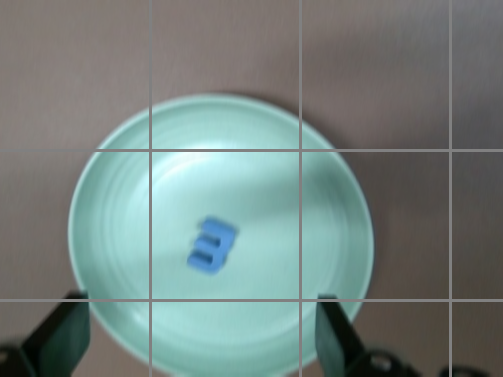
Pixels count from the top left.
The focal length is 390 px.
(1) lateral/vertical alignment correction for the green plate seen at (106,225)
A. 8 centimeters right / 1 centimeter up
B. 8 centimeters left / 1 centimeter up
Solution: B.
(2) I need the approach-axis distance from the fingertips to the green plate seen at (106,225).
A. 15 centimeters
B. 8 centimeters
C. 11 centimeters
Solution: C.
